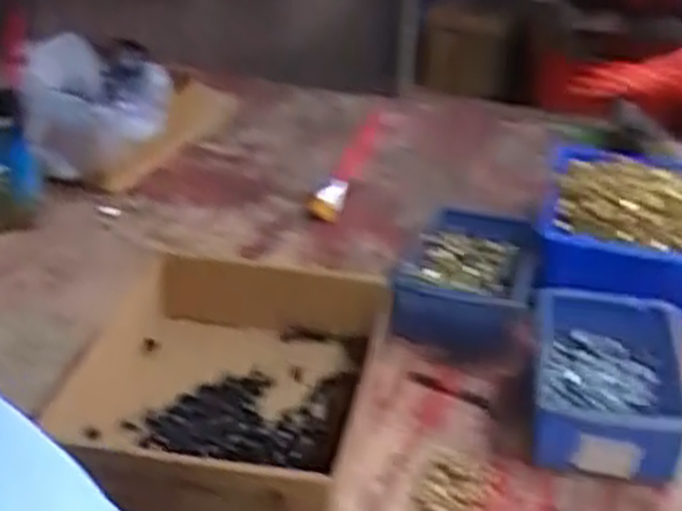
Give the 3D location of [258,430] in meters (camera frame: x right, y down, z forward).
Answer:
(-0.053, 0.113, 0.591)

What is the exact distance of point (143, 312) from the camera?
27.44 inches

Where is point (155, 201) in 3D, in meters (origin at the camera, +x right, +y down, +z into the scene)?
(-0.180, -0.053, 0.894)

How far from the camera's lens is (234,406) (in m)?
0.611

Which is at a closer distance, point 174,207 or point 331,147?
point 174,207

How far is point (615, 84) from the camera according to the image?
3.634ft

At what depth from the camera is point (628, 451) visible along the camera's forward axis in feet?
1.818

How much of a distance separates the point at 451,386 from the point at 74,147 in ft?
1.520

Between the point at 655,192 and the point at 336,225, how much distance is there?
11.41 inches

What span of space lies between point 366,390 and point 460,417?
0.067m

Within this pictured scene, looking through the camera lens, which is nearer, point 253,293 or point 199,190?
point 253,293

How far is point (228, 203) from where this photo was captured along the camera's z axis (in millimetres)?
901

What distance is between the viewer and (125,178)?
908 millimetres

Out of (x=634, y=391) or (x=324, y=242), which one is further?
(x=324, y=242)

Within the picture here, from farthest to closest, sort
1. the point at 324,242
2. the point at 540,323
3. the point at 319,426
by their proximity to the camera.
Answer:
the point at 324,242 → the point at 540,323 → the point at 319,426

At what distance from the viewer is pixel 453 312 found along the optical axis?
0.675 metres

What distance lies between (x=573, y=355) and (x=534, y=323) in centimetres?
3.6

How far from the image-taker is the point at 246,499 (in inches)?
19.60

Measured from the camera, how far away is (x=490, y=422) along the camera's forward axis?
0.620 metres

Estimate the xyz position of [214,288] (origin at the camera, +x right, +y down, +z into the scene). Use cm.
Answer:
(-9.5, 2.5, 69.1)

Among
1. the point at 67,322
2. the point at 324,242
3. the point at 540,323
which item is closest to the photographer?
the point at 540,323

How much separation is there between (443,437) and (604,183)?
0.275 m

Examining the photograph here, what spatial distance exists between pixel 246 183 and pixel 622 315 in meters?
0.414
